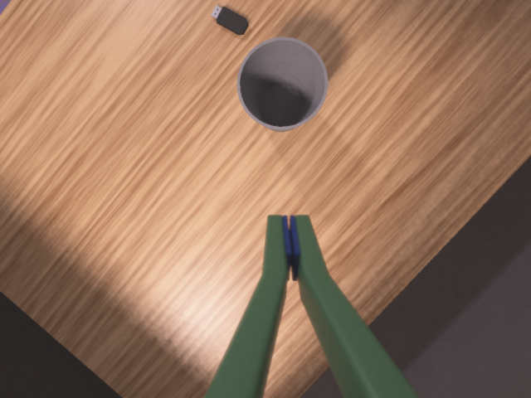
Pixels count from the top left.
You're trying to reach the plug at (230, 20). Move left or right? left
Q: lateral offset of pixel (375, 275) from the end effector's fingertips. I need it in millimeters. 140 mm right
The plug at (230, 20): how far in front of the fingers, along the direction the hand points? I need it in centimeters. 35 cm
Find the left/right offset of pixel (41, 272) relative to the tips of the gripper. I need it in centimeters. 31 cm left
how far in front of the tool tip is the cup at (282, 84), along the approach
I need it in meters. 0.31 m
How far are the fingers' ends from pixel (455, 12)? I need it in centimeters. 42 cm
